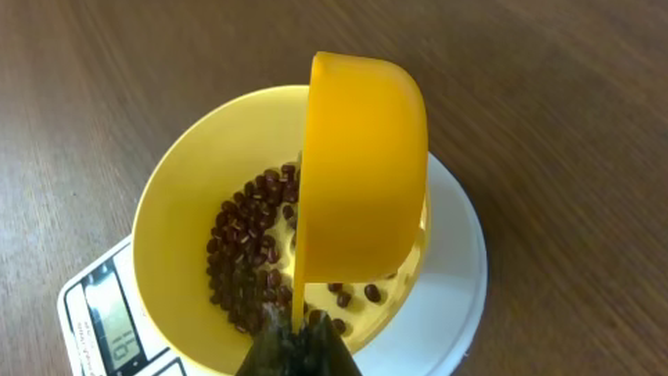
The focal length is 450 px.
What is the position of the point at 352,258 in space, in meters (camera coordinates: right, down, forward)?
(0.004, 0.017, 0.111)

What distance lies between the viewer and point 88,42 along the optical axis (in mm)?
374

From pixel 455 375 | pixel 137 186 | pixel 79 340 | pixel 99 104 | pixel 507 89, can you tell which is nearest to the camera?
pixel 455 375

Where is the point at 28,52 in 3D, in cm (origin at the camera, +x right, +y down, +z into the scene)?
(-28.0, -12.4, 38.6)

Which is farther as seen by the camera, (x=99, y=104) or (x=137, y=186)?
(x=99, y=104)

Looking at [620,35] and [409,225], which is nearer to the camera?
[409,225]

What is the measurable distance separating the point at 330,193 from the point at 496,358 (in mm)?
155

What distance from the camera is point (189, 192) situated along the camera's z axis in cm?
20.5

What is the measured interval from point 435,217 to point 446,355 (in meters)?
0.058

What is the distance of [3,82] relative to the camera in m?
0.375

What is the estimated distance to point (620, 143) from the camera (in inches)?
9.72

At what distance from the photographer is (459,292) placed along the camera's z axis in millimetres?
194

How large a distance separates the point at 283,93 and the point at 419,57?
13.5cm

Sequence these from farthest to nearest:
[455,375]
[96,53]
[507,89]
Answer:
[96,53] > [507,89] > [455,375]

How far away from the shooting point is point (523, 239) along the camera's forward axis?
0.236 meters

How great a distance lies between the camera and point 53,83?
1.182 ft

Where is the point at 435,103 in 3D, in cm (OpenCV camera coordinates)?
(6.2, -5.2, 27.9)

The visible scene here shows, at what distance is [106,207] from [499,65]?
0.892 ft

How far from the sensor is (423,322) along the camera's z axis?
7.50 inches

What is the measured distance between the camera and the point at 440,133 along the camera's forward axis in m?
0.270

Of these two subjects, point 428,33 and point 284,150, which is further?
point 428,33

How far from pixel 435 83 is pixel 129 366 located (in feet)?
0.778

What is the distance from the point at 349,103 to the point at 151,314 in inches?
4.48
